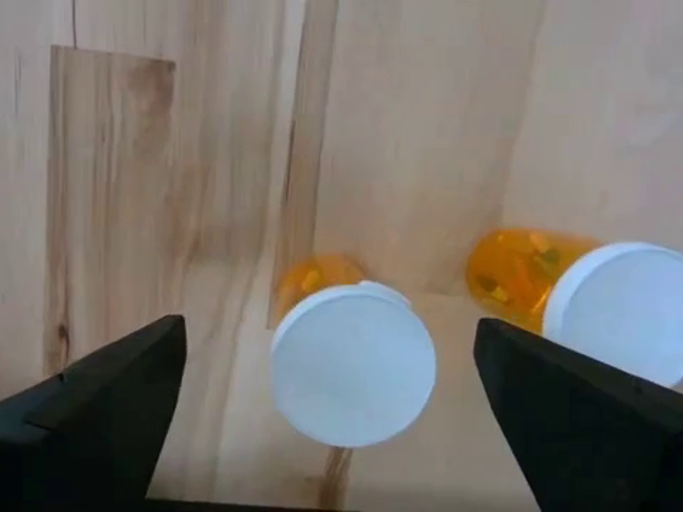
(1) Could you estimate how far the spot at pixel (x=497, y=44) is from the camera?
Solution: about 0.177 m
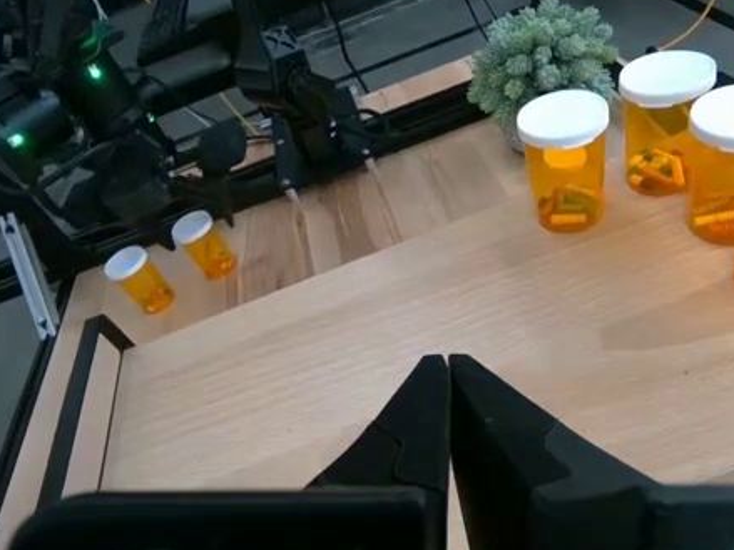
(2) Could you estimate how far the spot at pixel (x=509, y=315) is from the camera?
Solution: about 0.278 m
